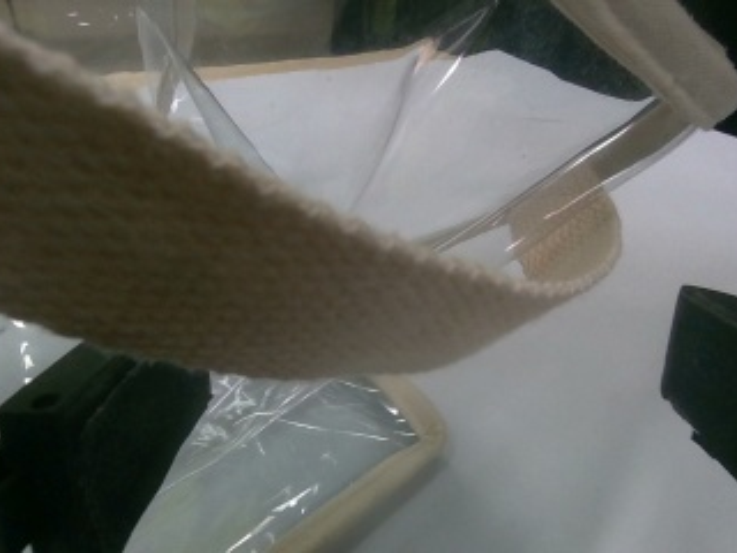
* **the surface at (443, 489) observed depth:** 15.7 cm
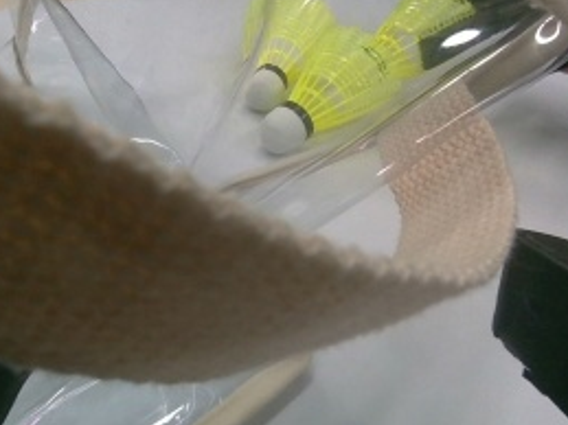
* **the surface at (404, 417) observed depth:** 16.2 cm
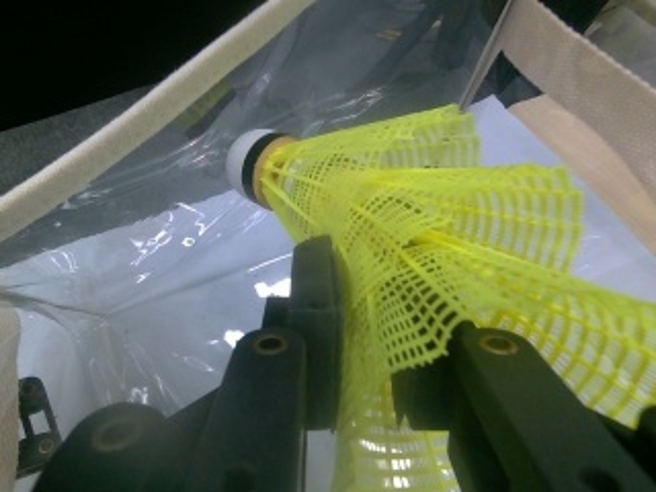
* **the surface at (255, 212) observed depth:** 32.9 cm
